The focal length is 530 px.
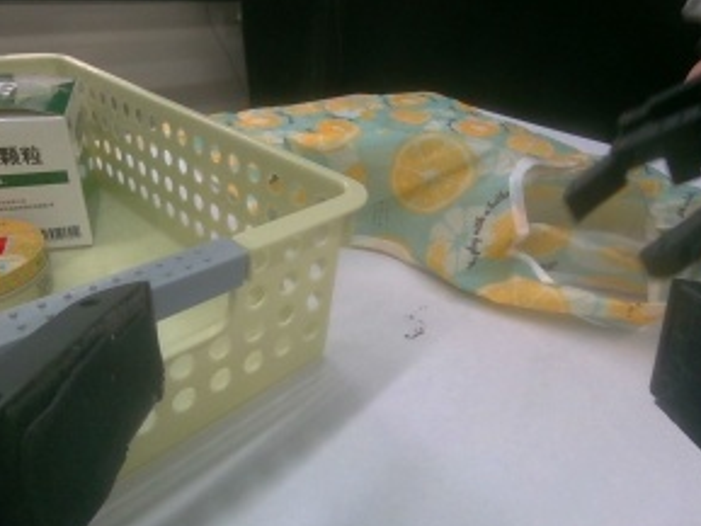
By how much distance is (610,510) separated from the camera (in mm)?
187

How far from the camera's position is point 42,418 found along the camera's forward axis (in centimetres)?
6.1

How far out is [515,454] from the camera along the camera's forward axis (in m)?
0.205

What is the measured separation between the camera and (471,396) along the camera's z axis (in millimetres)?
230

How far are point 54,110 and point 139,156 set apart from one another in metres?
0.054

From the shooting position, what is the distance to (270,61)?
1.614 m

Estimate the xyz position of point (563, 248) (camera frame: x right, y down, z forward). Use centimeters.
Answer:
(12.7, -0.9, 31.1)

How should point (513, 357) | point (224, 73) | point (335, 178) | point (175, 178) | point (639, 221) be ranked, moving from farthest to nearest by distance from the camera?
point (224, 73) > point (639, 221) > point (175, 178) > point (513, 357) > point (335, 178)

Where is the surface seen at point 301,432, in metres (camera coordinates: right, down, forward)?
(-0.019, 0.067, 0.206)

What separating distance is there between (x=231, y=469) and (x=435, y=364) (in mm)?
104

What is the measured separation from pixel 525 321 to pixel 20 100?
0.292 meters

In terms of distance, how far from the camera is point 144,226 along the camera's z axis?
0.326 m

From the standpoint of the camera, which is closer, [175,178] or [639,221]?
[175,178]

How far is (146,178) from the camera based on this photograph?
318 millimetres

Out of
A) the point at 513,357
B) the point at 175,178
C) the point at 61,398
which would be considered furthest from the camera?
the point at 175,178

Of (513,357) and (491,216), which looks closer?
(513,357)

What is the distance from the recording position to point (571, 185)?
32.1 cm

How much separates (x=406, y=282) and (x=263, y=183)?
0.107 meters

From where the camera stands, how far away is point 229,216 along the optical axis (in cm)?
26.8

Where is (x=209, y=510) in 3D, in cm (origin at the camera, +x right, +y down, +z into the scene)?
(-4.7, 8.3, 17.5)

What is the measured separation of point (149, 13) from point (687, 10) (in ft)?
5.242

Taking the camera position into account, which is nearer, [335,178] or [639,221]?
[335,178]

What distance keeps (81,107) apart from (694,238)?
0.352m
